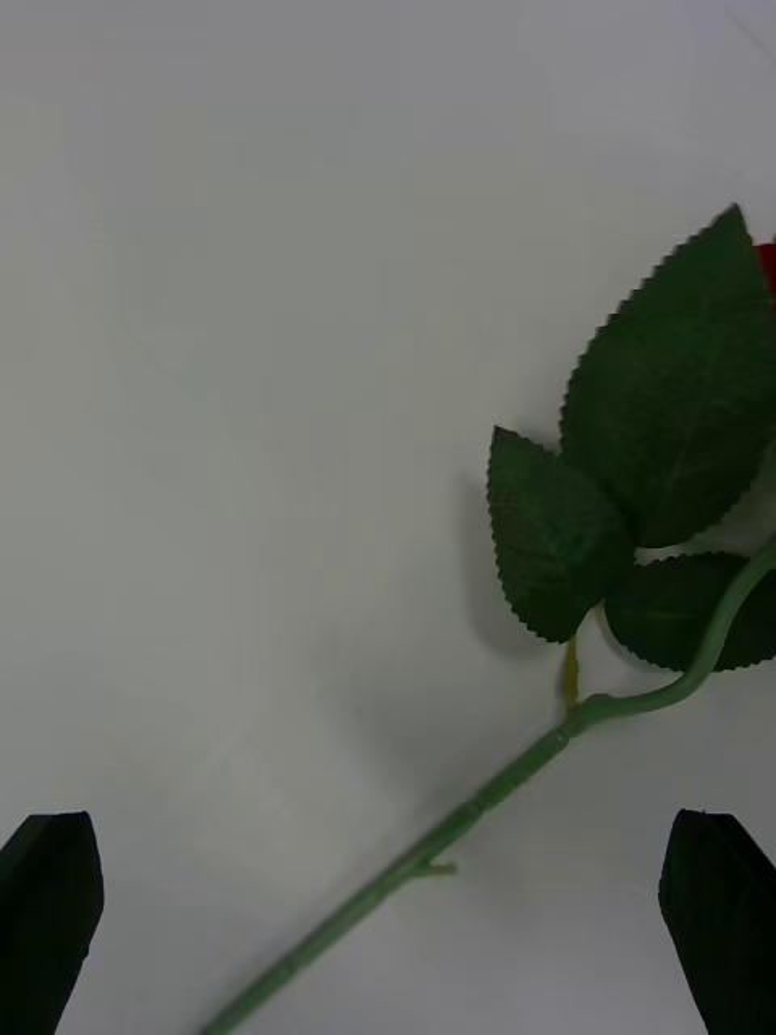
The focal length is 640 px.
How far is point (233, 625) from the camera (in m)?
0.177
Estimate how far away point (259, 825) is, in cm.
17.5
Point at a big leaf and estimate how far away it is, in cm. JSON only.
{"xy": [556, 544], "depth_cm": 14.9}
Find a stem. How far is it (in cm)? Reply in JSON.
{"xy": [421, 857], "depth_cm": 17.1}
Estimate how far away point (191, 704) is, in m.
0.178
